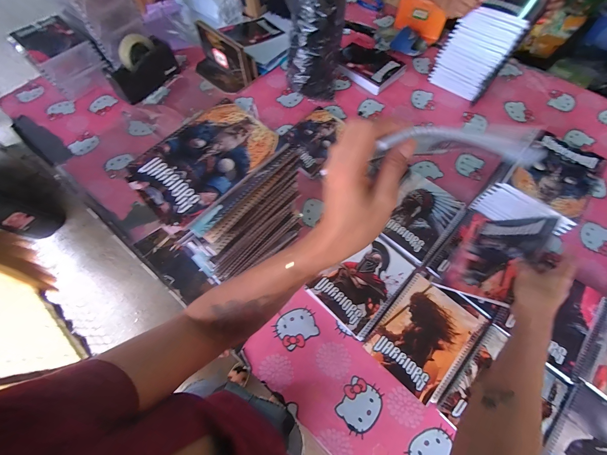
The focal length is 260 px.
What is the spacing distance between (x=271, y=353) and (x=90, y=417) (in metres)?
0.372

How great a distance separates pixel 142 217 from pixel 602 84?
8.621 feet

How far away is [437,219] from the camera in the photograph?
62.8cm

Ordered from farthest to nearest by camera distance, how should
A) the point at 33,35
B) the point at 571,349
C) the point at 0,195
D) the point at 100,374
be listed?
1. the point at 0,195
2. the point at 33,35
3. the point at 571,349
4. the point at 100,374

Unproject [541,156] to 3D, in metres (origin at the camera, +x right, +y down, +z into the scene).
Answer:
(0.520, -0.156, 0.577)

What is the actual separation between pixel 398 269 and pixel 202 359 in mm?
427

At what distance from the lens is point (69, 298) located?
147.7 cm

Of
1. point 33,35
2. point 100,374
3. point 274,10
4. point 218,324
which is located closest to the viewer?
point 100,374

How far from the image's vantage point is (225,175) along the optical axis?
381 mm

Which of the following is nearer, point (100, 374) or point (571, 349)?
point (100, 374)

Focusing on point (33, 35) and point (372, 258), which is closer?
point (372, 258)

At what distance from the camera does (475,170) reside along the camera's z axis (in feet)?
2.331

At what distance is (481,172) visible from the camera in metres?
0.704

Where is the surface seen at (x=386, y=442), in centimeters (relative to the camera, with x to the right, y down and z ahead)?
(15.0, 38.8, 47.7)

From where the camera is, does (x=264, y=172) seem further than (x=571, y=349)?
No

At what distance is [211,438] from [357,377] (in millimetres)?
340

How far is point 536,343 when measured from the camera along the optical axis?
353 millimetres

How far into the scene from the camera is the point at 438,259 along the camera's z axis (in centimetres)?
58.9

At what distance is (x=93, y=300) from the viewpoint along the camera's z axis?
1.494 meters

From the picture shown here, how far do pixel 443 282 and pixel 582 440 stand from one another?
1.092 ft

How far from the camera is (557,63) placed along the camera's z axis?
1674 millimetres

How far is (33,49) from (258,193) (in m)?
0.998

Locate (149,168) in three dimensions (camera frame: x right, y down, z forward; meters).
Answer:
(-0.226, -0.087, 0.389)
